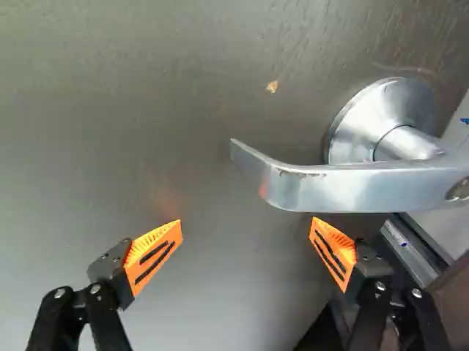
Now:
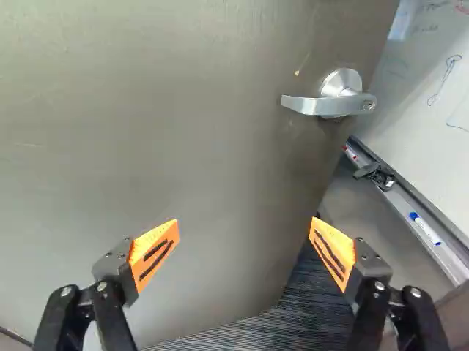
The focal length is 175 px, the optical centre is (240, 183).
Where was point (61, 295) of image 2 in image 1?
on the gripper
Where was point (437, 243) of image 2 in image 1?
[403, 244]
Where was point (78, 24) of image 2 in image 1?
out of view
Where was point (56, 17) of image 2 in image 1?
out of view
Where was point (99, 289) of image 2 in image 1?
on the gripper
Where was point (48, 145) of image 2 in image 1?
out of view
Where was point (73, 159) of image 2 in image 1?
out of view
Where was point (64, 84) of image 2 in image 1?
out of view
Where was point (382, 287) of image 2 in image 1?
on the gripper
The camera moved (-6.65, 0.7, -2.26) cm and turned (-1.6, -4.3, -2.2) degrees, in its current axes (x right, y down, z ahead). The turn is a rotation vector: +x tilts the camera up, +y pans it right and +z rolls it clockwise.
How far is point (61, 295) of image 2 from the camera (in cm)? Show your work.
In image 1: it moves with the camera, so can't triangulate
Depth by eye ≈ 9.4 cm
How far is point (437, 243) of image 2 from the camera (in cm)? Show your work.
In image 1: (403, 244)
Lens distortion: too large to triangulate
Depth by eye ≈ 46.3 cm
